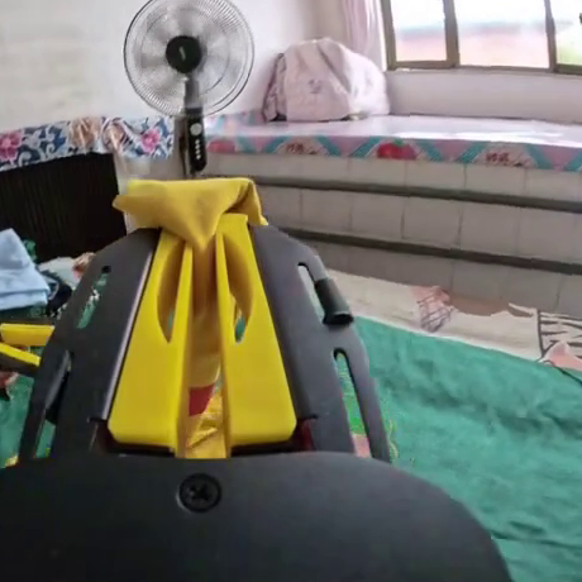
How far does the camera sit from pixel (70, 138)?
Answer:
Maybe 157.6 centimetres.
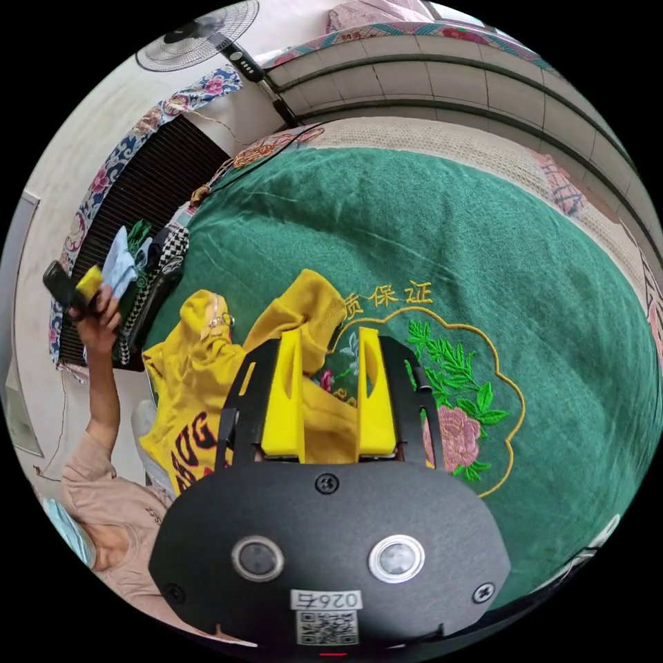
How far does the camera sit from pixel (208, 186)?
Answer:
Maybe 78.8 centimetres.
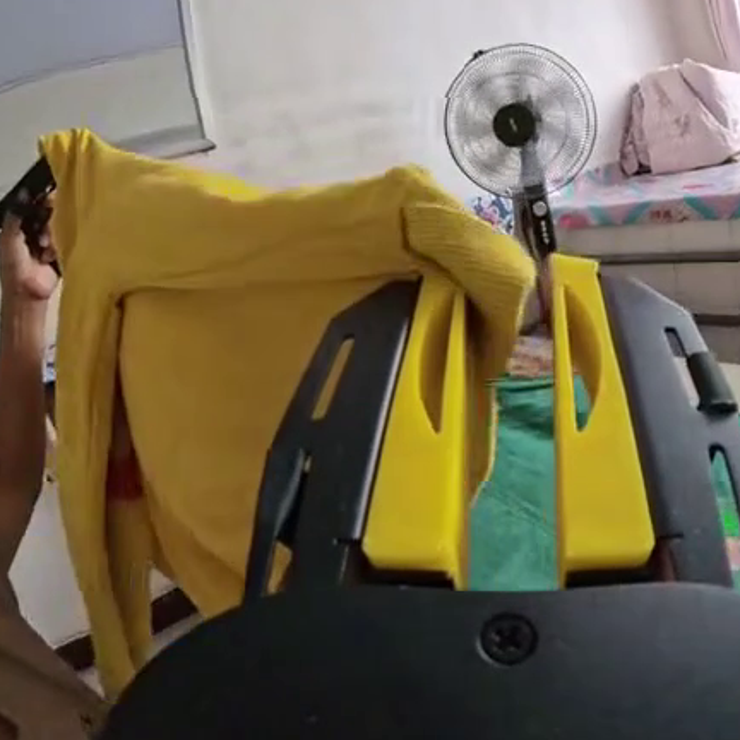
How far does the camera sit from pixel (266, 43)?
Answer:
Maybe 202.9 centimetres.
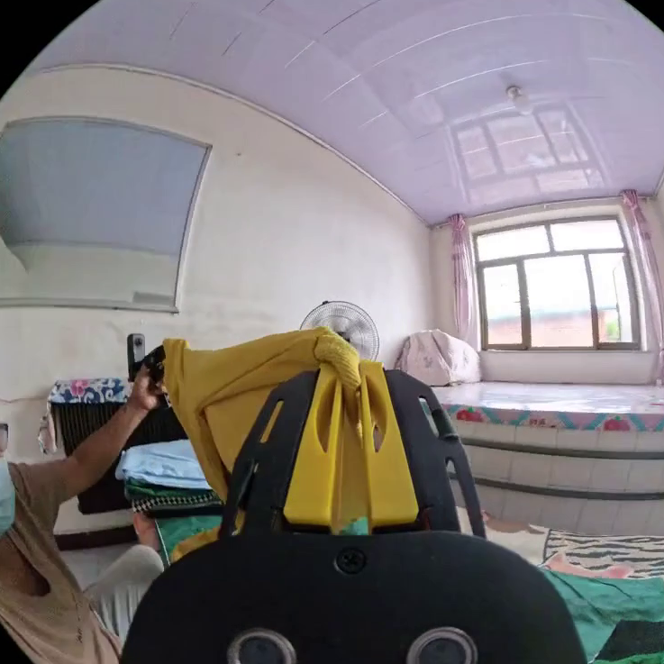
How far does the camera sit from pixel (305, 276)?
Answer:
Maybe 298.7 centimetres.
